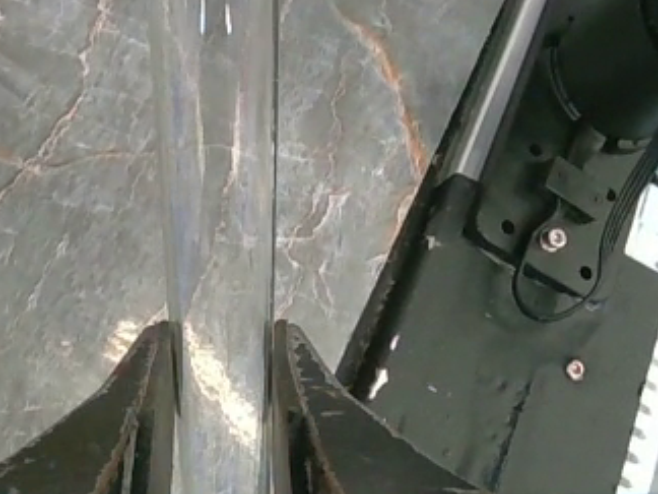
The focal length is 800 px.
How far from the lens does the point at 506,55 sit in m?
0.372

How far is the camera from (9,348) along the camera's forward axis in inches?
10.40

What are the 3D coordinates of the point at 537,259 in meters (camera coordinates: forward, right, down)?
(0.338, 0.084, 0.005)

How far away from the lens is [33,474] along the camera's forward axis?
0.258 feet

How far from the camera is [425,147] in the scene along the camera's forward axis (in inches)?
13.68

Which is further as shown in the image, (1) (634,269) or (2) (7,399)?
(1) (634,269)

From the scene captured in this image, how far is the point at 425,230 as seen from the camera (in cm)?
33.7

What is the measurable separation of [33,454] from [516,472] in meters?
0.268

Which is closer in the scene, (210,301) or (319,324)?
(210,301)

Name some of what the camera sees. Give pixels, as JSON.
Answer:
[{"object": "thin clear glass tube", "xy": [208, 62]}]

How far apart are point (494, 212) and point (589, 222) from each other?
0.143 feet

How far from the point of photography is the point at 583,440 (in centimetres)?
33.7

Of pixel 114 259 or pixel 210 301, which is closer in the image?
pixel 210 301

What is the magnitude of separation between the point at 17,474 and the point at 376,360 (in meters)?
0.242

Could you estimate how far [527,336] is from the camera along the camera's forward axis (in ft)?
1.111

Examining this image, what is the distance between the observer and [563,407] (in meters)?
0.337

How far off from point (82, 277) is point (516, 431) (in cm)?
18.0

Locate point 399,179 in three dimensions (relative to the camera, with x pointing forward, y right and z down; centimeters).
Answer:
(33.9, 2.8, -2.8)
